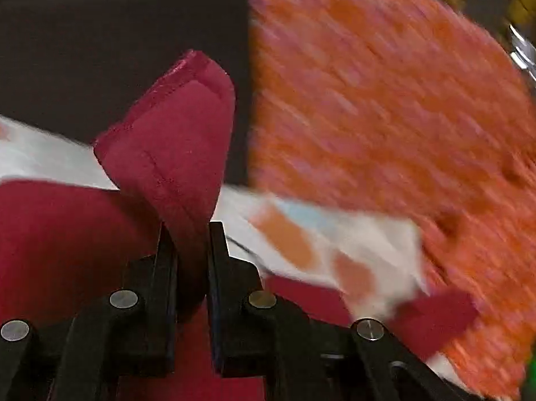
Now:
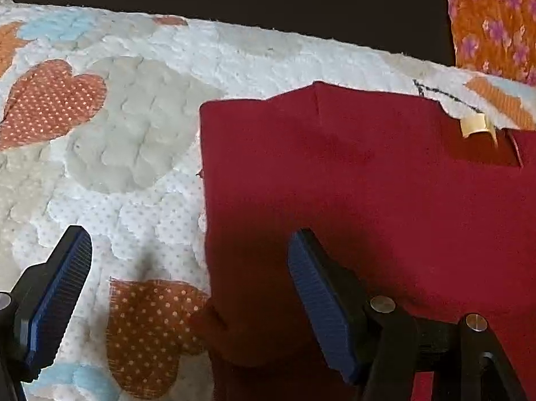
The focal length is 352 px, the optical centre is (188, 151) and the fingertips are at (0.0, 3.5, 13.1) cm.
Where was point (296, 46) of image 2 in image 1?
[90, 177]
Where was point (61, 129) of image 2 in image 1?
out of view
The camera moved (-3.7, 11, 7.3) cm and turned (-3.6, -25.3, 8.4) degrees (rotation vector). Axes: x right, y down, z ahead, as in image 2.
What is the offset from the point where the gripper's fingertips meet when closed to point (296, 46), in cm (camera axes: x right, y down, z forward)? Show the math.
Same point in image 1: (90, 177)
Lens distortion: too large to triangulate
Depth ≈ 31.9 cm
Right of the camera ≈ 10.4 cm
Down from the camera ≈ -10.2 cm
Offset = (right, down, depth) − fingertips = (10.4, -10.2, 31.9) − (0.0, 3.5, 13.1) = (10.4, -13.7, 18.8) cm
Between the fingers? no
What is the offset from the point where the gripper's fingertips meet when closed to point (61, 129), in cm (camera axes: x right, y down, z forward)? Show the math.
Same point in image 1: out of view, so can't triangulate
Depth ≈ 23.5 cm
Right of the camera ≈ -9.0 cm
Down from the camera ≈ -1.6 cm
Offset = (right, down, depth) − fingertips = (-9.0, -1.6, 23.5) − (0.0, 3.5, 13.1) = (-9.0, -5.1, 10.4) cm
Between the fingers? no
